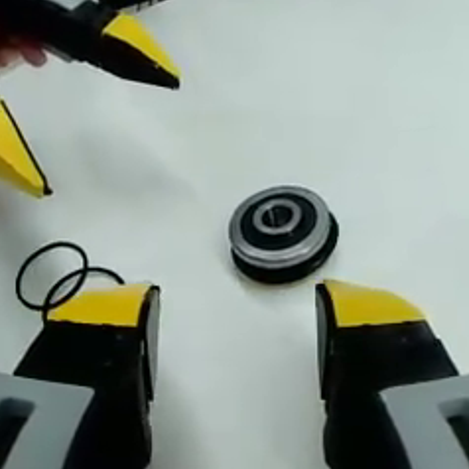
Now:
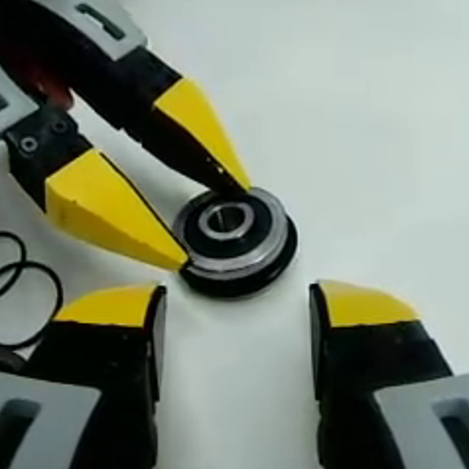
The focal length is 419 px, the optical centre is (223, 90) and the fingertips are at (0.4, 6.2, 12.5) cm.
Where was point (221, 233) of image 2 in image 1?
[273, 228]
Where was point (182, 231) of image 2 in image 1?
[238, 227]
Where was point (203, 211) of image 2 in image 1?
[257, 209]
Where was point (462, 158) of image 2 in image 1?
out of view
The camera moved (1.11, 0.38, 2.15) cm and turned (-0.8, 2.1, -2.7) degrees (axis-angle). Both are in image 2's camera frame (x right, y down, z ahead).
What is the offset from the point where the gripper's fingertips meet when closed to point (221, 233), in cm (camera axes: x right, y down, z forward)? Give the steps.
In image 1: (273, 228)
Lens distortion: too large to triangulate
Depth by eye ≈ 13.5 cm
Right of the camera ≈ -0.1 cm
Down from the camera ≈ 4.8 cm
Offset = (right, down, depth) - fingertips = (-0.1, 4.8, 13.5) - (0.4, 6.2, 12.5) = (-0.5, -1.4, 1.0) cm
Between the fingers? maybe
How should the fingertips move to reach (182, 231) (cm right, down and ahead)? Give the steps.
In image 1: (238, 227)
Lens distortion: small
Without the rotation = (238, 227) rotated by (0.8, -2.1, 2.7) degrees = (216, 221)
Shift in x = 216 - 182 = 34 px
Pixels from centre = 216 - 223 = -7 px
Depth = (focal length * move right - pixels from centre * move ahead) / shift = (419 * 1.11 - (-7) * 2.15) / 34 = (465.09 - (-15.05)) / 34 = 480.14 / 34 = 14.1 cm
Right of the camera ≈ -1.5 cm
Down from the camera ≈ 5.0 cm
Offset = (right, down, depth) - fingertips = (-1.5, 5.0, 14.1) - (0.4, 6.2, 12.5) = (-1.9, -1.2, 1.6) cm
Between the fingers? no
